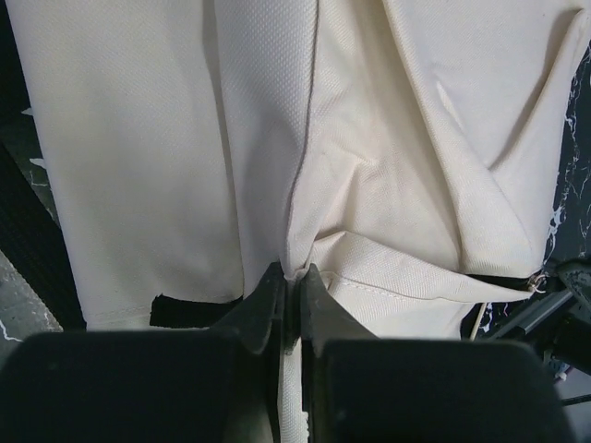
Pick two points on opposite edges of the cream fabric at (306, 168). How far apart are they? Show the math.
Real size ≈ 28.3 cm
Opposite edges: (48, 168), (557, 168)
Apparent size = 557 − 48 = 509 px
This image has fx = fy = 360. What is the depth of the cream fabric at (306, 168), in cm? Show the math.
Distance = focal length × real size / apparent size = 360 × 28.3 / 509 = 20.0 cm
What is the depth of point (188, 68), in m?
0.167
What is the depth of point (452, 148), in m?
0.185
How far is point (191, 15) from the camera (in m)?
0.157
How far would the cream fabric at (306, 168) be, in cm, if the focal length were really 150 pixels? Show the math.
Distance = focal length × real size / apparent size = 150 × 28.3 / 509 = 8.3 cm
